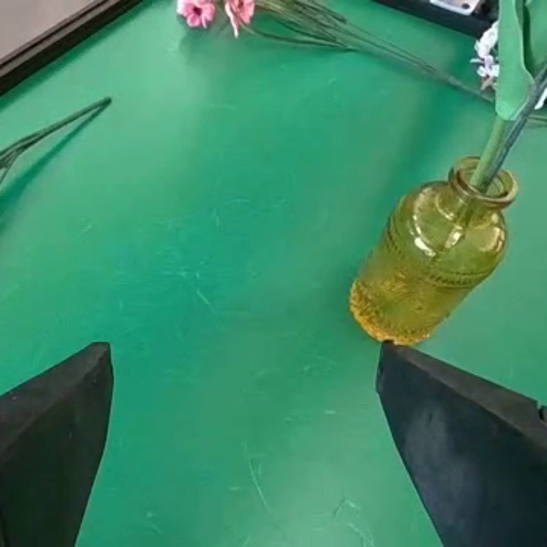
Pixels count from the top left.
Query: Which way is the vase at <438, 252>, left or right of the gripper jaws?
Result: right
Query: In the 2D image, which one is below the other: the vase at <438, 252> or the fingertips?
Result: the fingertips
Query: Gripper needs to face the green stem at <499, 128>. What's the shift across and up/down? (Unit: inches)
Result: right: 5 / up: 2
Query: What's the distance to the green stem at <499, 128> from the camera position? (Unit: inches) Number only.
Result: 8
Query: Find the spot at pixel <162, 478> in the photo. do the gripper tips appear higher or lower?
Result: higher
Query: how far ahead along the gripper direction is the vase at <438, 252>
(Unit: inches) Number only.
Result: 6
